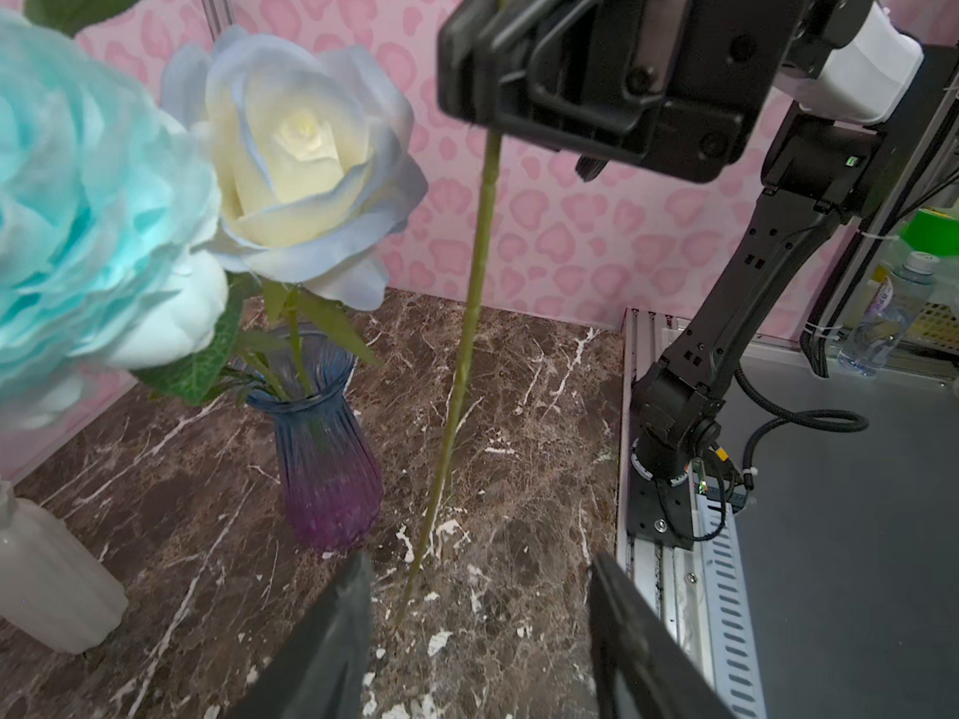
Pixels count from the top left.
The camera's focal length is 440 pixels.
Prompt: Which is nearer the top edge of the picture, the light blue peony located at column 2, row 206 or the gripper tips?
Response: The light blue peony located at column 2, row 206

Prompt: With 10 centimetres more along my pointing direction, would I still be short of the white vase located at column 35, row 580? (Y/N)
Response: Y

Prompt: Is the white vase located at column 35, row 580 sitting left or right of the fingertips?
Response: Left

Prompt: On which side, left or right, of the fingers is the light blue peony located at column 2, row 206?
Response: Left

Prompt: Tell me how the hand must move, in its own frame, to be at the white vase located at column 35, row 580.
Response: Left by 34.8 centimetres / down by 23.5 centimetres / forward by 16.0 centimetres

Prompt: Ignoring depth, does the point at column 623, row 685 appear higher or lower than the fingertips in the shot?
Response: Lower

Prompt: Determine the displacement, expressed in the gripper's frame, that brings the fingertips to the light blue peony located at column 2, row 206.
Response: Left by 7.5 centimetres / up by 7.3 centimetres / forward by 0.7 centimetres

